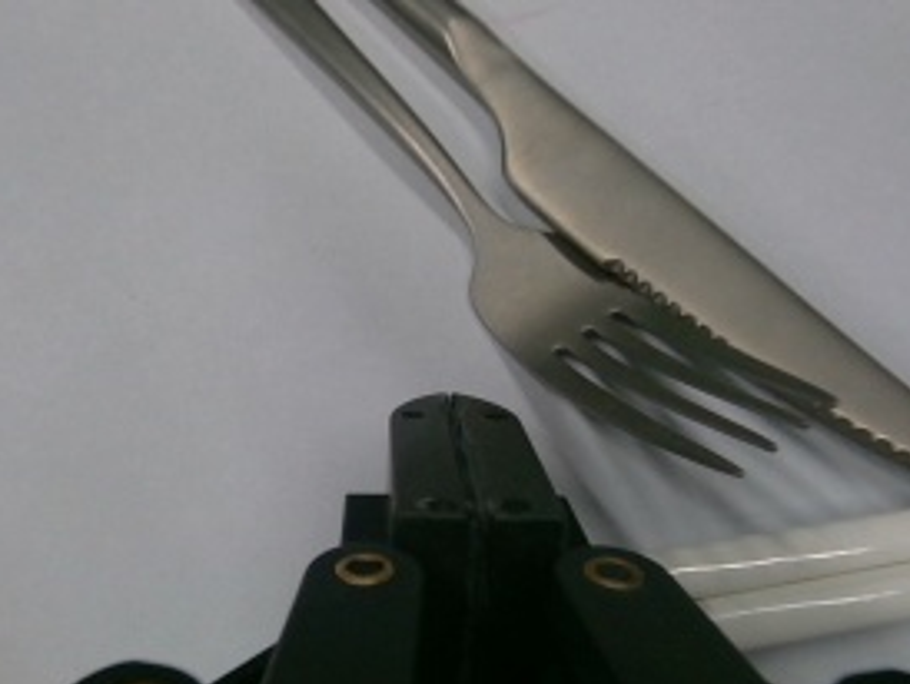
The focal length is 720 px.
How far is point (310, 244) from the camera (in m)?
0.135
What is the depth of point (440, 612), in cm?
7.3
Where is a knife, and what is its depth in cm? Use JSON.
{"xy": [735, 283], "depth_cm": 12.1}
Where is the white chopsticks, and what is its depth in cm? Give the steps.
Location: (898, 576)
Endpoints: (868, 519), (886, 621)
Size in the image = √((886 - 868)² + (621 - 519)²) = 104 px
Actual size ≈ 1.4 cm
Depth = focal length · actual size / size in the image = 720 · 1.4 / 104 = 9.7 cm
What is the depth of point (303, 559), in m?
0.113
